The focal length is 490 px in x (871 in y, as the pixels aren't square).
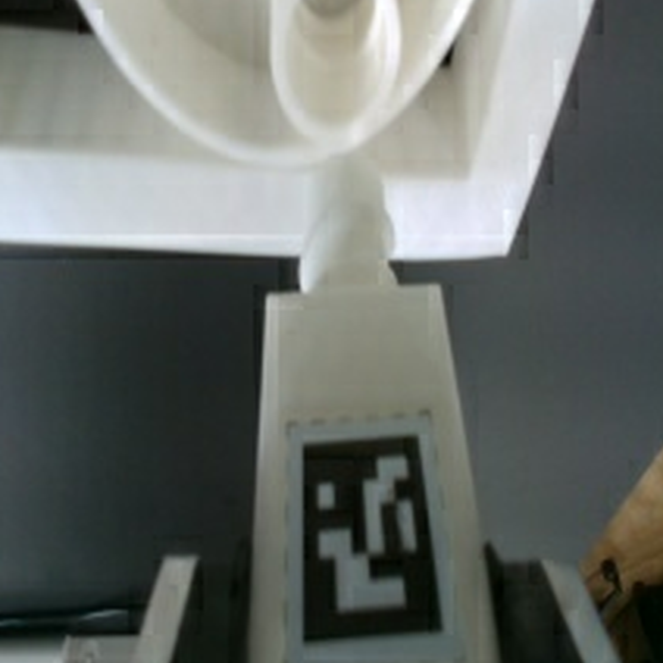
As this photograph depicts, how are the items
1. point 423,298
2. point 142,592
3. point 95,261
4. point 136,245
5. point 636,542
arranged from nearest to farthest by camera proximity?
point 423,298 < point 136,245 < point 95,261 < point 142,592 < point 636,542

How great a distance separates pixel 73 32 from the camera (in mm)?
150

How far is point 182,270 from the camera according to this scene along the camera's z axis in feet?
0.66

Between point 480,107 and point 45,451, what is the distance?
0.761 ft

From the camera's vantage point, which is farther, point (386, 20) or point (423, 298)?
point (386, 20)

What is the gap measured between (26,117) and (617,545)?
247.1cm

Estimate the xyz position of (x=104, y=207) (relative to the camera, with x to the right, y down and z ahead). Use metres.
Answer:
(-0.065, -0.020, 0.143)

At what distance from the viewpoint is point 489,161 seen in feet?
0.47

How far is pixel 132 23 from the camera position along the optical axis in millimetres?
124

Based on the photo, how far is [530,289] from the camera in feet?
0.71

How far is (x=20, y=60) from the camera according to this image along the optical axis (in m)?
0.14

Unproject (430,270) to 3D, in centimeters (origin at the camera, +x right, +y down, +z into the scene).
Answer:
(4.1, -1.4, 20.7)

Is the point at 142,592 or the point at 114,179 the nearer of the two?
the point at 114,179

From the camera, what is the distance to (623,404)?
26.7 cm

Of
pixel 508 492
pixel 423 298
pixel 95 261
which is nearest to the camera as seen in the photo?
pixel 423 298

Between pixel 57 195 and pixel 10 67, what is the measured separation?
2.6cm

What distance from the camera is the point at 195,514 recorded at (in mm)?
296

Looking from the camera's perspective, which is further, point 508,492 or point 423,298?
point 508,492

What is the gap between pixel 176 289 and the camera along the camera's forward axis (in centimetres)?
20.5

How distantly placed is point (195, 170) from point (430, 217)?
0.07m

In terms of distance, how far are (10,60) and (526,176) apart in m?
0.15

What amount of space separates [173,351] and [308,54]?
11.8 cm

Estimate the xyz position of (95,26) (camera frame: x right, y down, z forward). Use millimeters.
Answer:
(-56, -40, 117)
